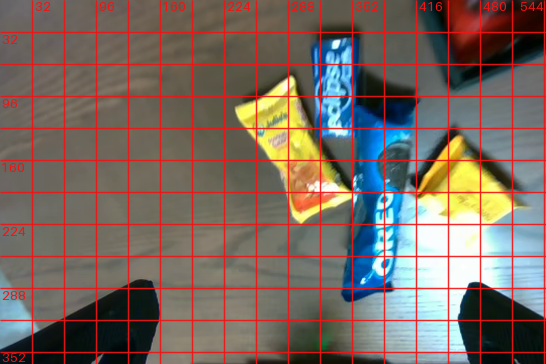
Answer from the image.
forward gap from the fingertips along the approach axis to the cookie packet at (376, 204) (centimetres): 16.3
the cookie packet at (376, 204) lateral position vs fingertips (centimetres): 5.8 to the right
